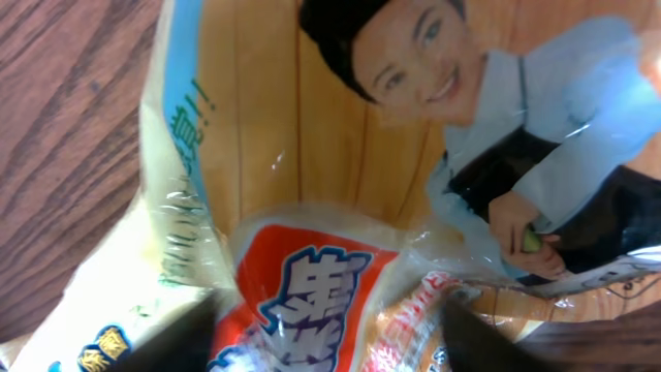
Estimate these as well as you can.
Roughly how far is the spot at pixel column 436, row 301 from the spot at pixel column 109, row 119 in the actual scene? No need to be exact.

~117mm

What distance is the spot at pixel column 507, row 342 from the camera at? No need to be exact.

~64mm

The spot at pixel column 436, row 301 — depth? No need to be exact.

~88mm

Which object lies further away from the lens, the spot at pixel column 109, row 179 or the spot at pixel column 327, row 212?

The spot at pixel column 109, row 179

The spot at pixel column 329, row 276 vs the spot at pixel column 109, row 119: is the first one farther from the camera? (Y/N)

N

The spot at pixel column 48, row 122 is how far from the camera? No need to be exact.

~121mm

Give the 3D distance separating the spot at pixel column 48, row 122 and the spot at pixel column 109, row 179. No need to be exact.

~29mm

